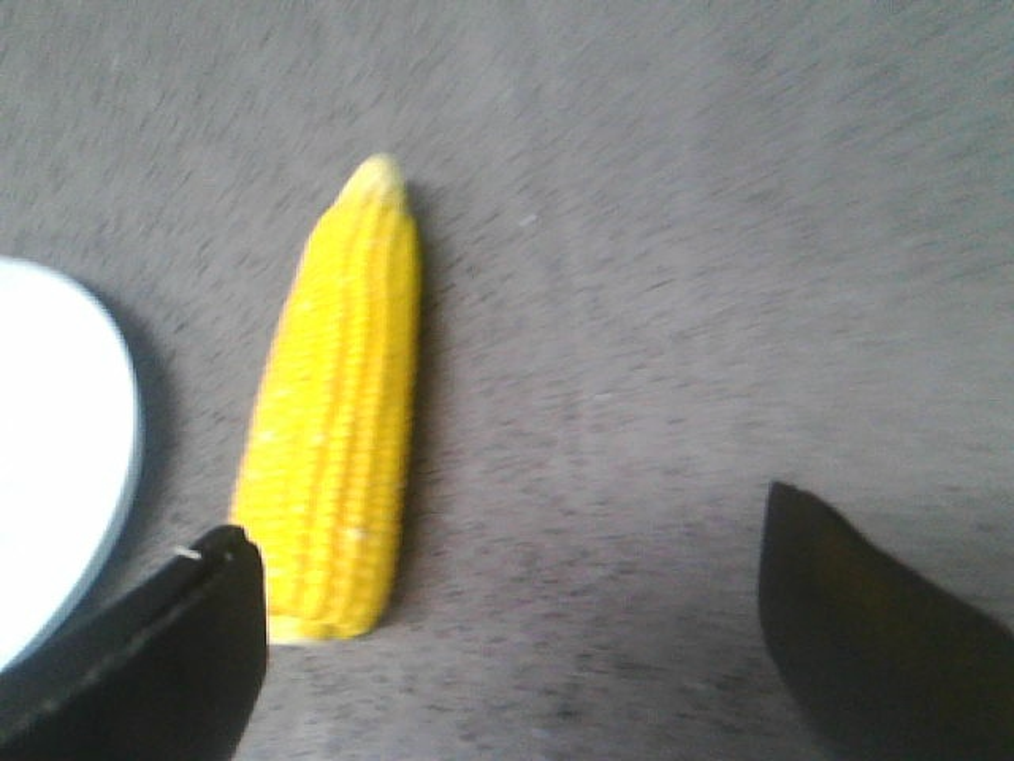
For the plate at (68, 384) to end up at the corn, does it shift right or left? right
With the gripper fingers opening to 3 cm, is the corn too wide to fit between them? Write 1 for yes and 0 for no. 1
